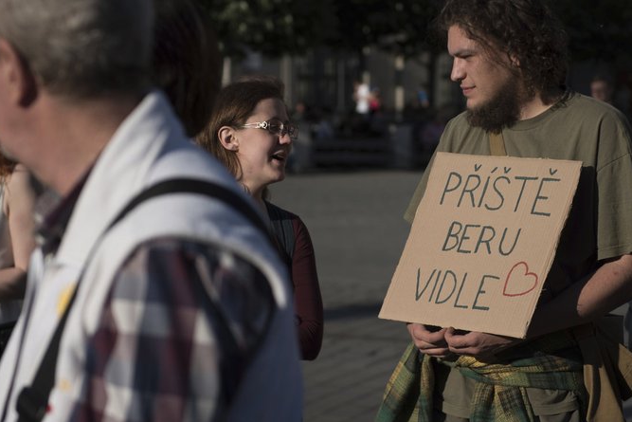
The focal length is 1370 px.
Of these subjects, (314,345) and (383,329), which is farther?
(383,329)

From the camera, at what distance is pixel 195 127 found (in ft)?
7.15

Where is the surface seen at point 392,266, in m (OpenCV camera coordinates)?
(0.72, 0.53, 12.90)

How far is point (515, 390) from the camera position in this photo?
3.59 metres

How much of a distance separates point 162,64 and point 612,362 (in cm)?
202

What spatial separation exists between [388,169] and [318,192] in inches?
293

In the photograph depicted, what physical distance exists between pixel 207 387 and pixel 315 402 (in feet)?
19.0

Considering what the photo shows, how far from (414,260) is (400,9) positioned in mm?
30602

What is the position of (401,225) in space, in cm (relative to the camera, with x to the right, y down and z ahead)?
(106, 18, 1700)

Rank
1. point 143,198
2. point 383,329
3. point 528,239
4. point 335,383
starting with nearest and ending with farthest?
point 143,198, point 528,239, point 335,383, point 383,329

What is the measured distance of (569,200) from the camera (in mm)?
3488

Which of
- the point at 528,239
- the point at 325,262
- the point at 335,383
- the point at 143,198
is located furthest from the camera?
the point at 325,262

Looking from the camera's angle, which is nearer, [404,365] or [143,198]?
[143,198]

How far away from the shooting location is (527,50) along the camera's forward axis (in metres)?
3.61

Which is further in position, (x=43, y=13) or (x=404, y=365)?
(x=404, y=365)

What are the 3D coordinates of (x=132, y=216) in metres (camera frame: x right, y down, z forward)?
(-0.22, 0.01, 1.67)

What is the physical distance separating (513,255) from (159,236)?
208 cm

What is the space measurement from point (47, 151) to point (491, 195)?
6.73 feet

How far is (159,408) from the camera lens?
1.59 meters

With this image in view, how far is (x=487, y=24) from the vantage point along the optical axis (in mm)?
3596

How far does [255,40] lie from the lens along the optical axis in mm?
28996

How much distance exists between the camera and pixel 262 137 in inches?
157

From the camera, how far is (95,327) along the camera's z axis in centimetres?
163
